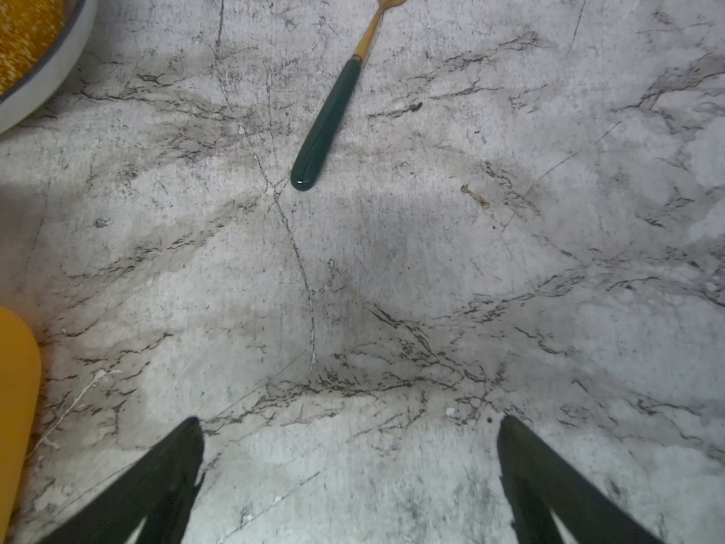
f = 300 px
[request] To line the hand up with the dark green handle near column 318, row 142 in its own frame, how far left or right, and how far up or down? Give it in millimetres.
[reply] 21 millimetres left, then 68 millimetres up
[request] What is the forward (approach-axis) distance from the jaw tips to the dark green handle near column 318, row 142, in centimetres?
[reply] 12.5 centimetres
